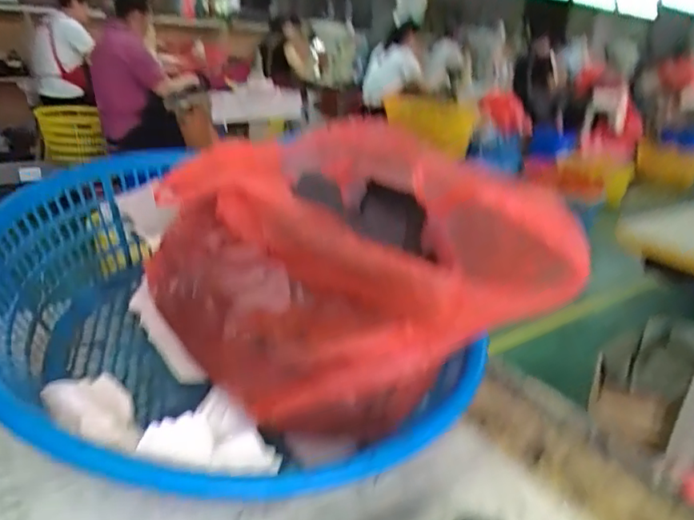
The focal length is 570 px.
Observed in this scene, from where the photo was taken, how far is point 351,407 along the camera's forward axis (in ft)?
1.737

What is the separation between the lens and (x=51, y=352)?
65.4cm

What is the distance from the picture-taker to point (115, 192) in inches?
28.83

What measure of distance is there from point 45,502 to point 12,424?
0.147m

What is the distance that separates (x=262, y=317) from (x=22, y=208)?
306mm

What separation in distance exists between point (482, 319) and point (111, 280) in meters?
0.498

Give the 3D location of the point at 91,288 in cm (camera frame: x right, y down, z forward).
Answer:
(-31.9, 3.6, 71.9)

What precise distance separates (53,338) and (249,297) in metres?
0.263

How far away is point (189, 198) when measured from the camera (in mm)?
598

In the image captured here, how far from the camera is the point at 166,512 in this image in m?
0.519

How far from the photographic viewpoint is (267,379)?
53.1cm

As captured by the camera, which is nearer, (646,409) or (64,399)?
(64,399)

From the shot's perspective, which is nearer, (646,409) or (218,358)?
(218,358)

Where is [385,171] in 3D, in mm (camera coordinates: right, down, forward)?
(45, -104, 676)

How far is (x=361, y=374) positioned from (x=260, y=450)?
11.6cm

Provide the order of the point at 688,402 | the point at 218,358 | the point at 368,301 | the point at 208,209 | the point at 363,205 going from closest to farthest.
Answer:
the point at 368,301
the point at 218,358
the point at 208,209
the point at 363,205
the point at 688,402

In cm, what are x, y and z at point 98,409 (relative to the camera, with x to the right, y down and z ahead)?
(-23.7, 14.3, 54.7)

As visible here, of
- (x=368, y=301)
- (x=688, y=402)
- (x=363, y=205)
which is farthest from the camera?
(x=688, y=402)

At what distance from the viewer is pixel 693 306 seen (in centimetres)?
178.3

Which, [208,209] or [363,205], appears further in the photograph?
[363,205]

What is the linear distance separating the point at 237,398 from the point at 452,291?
0.800ft

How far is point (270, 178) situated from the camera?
636 millimetres

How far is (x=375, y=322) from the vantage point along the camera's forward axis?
1.592 feet
